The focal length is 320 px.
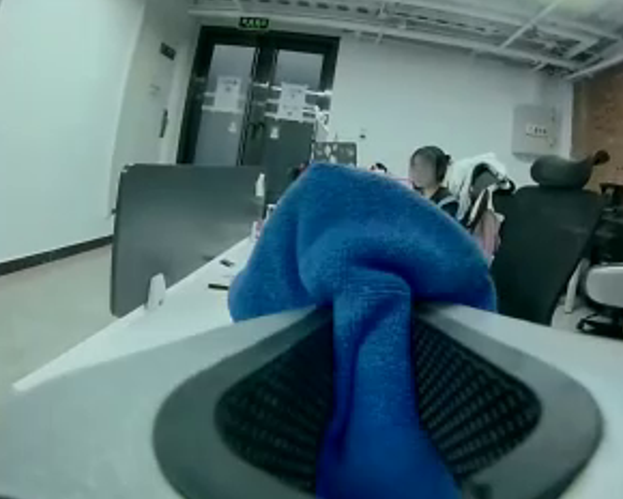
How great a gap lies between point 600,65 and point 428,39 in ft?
6.707

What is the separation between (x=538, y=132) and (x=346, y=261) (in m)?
4.454

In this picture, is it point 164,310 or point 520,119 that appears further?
point 520,119

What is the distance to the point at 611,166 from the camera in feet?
8.214

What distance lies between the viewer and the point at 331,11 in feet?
9.929

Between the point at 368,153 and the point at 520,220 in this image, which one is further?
the point at 368,153

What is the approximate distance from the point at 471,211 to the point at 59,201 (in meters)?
3.012

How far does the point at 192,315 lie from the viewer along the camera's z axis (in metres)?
0.605

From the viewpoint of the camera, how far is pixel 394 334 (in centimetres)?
9.5

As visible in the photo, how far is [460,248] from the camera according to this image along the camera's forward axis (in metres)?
0.099

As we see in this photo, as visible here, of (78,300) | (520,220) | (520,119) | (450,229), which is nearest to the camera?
(450,229)

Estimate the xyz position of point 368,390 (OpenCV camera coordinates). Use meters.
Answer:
(0.016, 0.042, 0.097)

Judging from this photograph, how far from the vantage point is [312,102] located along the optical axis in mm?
3693

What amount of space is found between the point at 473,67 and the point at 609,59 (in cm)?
161.9

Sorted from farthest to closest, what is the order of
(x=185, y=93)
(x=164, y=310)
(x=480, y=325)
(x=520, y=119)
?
1. (x=185, y=93)
2. (x=520, y=119)
3. (x=164, y=310)
4. (x=480, y=325)

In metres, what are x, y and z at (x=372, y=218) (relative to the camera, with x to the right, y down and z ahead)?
(0.019, -0.009, 0.099)

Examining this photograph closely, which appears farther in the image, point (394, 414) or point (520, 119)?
point (520, 119)

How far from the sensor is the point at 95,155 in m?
2.599

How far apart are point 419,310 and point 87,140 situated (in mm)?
3175

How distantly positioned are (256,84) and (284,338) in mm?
4238

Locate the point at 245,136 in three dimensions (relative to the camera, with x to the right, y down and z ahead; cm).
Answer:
(-85.0, -137.0, 388.9)

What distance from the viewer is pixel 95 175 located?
2678 mm

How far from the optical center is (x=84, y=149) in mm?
2450
